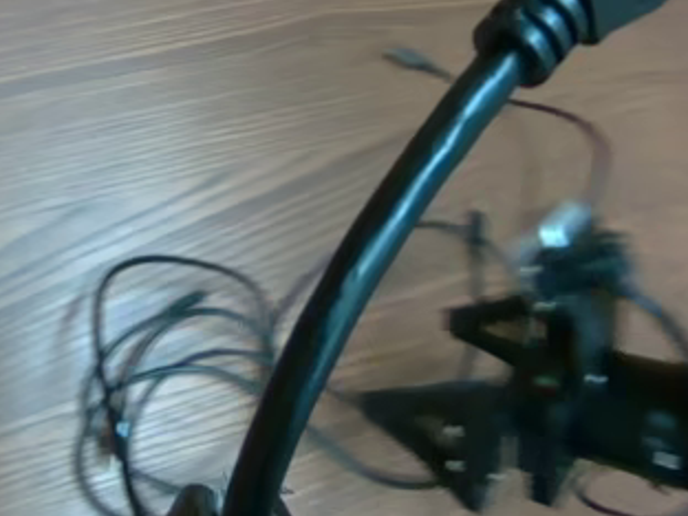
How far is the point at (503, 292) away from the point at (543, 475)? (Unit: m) 0.253
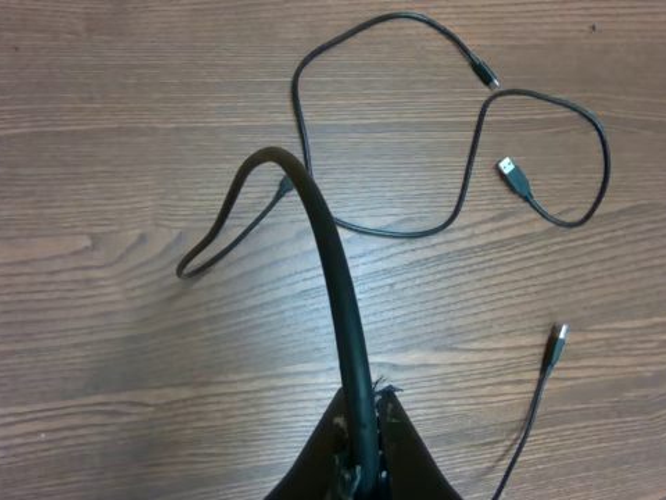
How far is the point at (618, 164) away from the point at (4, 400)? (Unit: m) 0.588
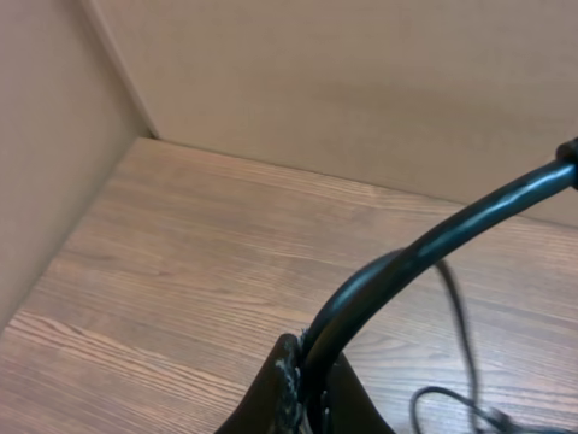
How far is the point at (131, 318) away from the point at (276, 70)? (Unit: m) 0.433
